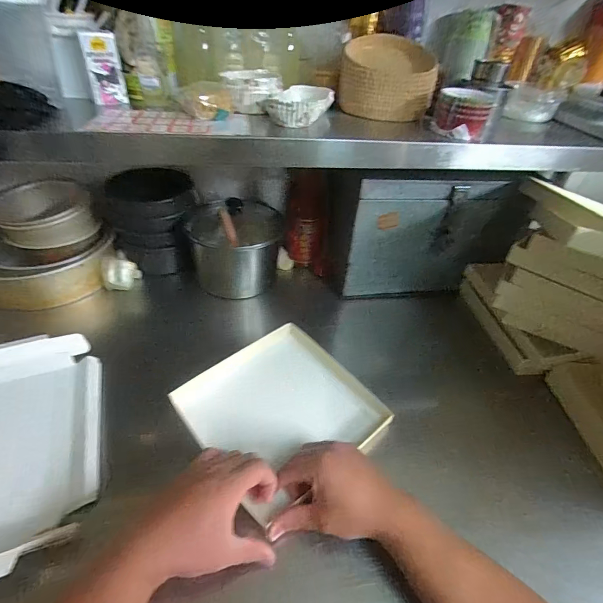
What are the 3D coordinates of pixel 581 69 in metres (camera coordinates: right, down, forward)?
(0.513, -0.425, 0.658)

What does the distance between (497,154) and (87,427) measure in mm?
720

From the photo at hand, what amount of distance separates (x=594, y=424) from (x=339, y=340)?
0.434 m

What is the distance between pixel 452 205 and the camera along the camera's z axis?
622 mm

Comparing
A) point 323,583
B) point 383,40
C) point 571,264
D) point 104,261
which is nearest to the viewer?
point 323,583

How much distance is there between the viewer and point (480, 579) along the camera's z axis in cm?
32.6

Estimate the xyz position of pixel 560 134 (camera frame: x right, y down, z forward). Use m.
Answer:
(0.474, -0.306, 0.660)

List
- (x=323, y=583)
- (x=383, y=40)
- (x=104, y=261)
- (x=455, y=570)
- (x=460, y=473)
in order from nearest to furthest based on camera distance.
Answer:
(x=455, y=570) < (x=323, y=583) < (x=460, y=473) < (x=383, y=40) < (x=104, y=261)

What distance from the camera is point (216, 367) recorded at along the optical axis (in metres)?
0.549

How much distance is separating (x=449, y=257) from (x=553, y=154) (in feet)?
0.728

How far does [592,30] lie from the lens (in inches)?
27.34

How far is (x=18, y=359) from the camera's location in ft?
1.751

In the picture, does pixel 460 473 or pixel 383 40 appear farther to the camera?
pixel 383 40

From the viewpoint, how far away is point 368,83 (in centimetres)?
55.1

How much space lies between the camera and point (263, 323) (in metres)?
0.815

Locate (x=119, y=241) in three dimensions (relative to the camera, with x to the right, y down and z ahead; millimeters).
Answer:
(-357, -116, 704)

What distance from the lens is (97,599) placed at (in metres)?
0.306

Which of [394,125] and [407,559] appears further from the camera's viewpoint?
[394,125]

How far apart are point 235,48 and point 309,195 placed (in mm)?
275

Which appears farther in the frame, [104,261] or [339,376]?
[104,261]

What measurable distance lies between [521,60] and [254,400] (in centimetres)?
80.4

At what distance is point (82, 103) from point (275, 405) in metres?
0.545

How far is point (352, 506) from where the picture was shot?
0.367 metres
